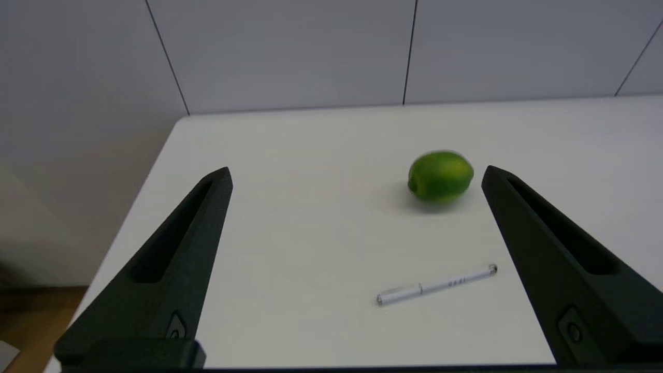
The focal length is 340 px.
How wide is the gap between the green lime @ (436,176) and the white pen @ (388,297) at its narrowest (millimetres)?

87

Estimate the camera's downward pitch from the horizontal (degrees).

44

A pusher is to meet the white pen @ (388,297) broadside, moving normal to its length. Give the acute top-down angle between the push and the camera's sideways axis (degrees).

78

